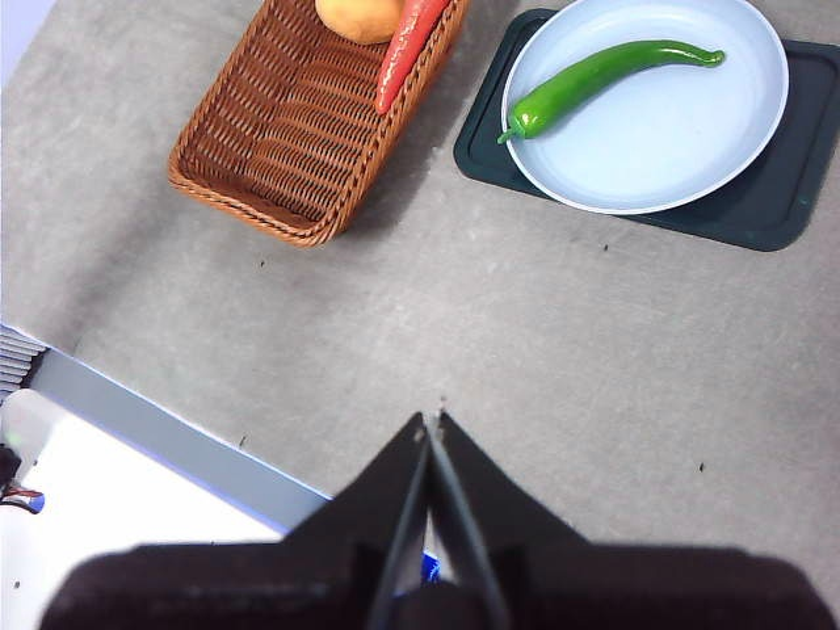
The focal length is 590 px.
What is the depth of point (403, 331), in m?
0.475
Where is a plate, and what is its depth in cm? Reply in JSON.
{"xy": [672, 131], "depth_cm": 44.2}
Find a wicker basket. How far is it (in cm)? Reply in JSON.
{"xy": [284, 145], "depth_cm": 55.6}
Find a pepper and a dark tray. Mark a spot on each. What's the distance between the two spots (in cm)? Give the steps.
Pepper: at (587, 78), depth ≈ 44.8 cm
Dark tray: at (763, 210), depth ≈ 40.9 cm
Difference across the image ≈ 15.4 cm
Depth difference = 44.8 - 40.9 = 3.9 cm
Straight-line distance = √(difference across the image² + depth difference²) = √(15.4² + 3.9²) = 15.9 cm
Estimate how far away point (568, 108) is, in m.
0.457
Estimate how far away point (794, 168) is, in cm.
41.2
